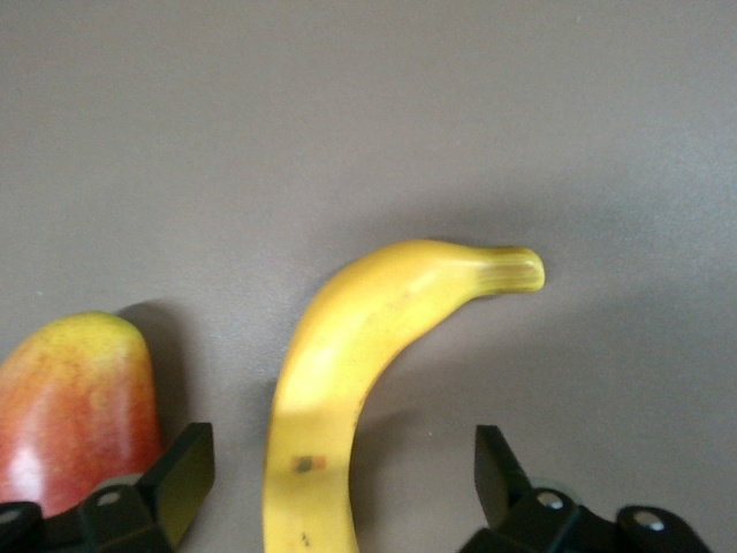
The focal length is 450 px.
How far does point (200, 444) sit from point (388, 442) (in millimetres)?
81

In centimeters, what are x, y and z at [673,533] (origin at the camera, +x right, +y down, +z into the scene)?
(6.2, 5.2, 9.2)

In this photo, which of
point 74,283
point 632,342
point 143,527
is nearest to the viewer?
point 143,527

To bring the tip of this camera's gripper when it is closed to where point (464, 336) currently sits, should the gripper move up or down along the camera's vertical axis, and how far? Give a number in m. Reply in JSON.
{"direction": "up", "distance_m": 0.039}

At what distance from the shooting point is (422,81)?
7.47 inches

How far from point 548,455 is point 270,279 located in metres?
0.139

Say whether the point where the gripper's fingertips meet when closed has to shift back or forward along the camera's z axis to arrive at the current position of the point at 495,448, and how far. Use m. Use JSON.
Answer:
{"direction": "back", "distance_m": 0.031}

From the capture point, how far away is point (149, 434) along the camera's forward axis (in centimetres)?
17.1

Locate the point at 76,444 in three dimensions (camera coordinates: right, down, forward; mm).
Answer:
(-101, 55, 151)

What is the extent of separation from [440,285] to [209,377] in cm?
11.1

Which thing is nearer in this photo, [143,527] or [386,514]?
[143,527]

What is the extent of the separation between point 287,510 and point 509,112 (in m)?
0.177

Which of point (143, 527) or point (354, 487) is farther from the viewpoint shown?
point (354, 487)

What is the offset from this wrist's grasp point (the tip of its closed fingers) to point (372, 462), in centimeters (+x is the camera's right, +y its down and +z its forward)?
(1.0, 1.5, 2.6)

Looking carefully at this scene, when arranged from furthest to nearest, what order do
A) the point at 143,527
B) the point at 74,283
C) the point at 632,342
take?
the point at 74,283 → the point at 632,342 → the point at 143,527

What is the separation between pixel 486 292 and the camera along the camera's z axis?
16.6 centimetres

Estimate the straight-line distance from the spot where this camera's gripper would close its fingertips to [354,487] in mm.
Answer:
38

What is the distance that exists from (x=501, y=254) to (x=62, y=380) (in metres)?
0.162

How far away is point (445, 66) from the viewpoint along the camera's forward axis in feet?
0.620

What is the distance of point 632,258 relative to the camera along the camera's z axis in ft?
0.595

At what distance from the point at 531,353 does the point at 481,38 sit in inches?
5.28

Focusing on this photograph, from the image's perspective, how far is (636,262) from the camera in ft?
0.594

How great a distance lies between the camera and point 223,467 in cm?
19.6

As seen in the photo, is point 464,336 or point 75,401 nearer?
point 75,401

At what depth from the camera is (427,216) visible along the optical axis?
19.0 cm

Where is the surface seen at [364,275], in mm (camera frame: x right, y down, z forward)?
(-3, -2, 162)

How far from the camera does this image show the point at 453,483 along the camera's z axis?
0.614ft
